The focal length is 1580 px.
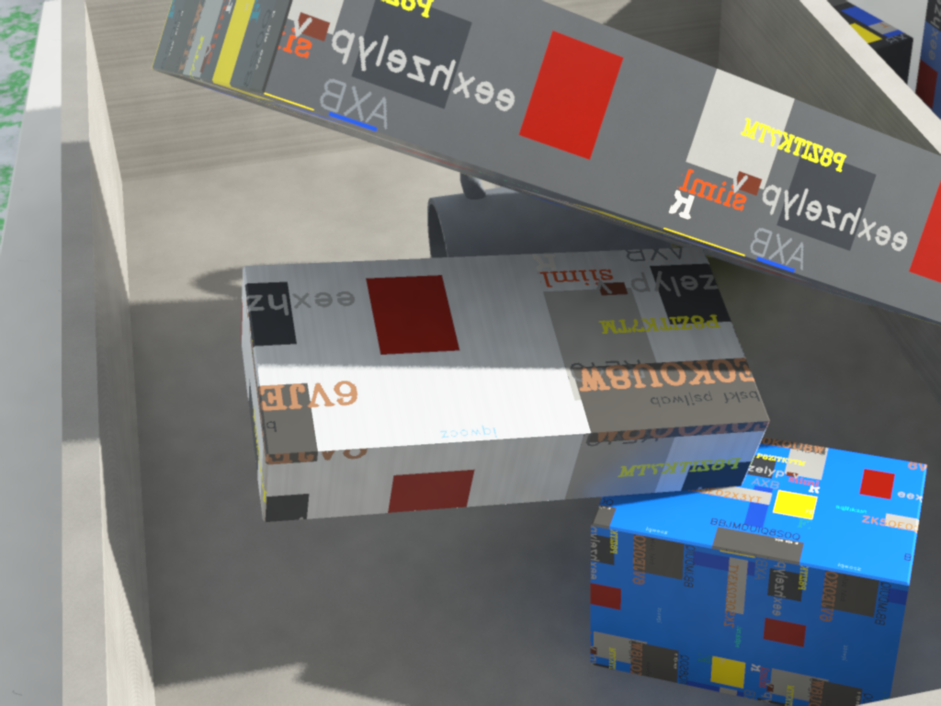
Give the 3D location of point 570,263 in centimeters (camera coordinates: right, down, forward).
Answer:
(3.8, -3.4, 60.6)

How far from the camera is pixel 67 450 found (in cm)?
56.6

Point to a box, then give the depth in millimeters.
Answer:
(763,578), 571 millimeters

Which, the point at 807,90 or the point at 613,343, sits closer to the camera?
the point at 613,343

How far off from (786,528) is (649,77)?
175 mm

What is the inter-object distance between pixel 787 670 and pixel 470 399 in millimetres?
162

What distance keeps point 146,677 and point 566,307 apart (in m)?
0.213

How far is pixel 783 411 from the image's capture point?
0.750 meters

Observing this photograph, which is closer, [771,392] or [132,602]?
[132,602]

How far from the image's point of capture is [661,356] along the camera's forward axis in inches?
22.85

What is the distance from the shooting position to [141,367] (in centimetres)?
80.0

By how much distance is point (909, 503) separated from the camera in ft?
1.915

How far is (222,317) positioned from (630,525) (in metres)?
0.325

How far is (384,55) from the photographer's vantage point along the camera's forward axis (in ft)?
1.583

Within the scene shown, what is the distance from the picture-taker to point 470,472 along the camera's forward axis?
0.557 m

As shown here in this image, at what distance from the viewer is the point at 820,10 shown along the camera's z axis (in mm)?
829

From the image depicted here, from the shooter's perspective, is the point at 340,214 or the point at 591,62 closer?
the point at 591,62

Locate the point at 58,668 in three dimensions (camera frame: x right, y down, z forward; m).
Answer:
(-0.168, 0.128, 0.643)
